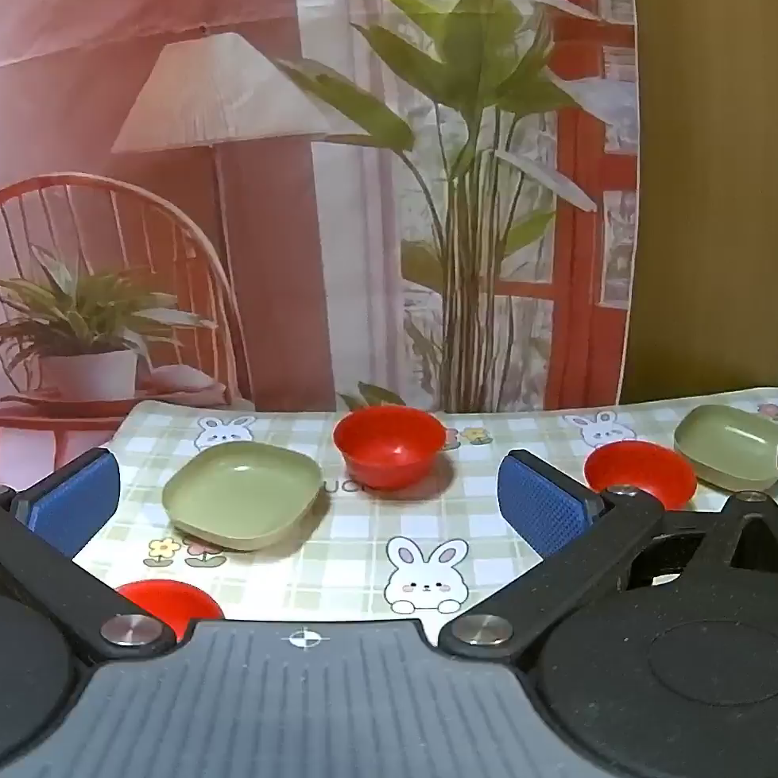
> Edge to edge, how wide is the red bowl at <389, 445> (cm)?
11.3 cm
> Estimate the true distance between the green plate at <239, 496> and the red bowl at <389, 445>. [cm]
18.1 cm
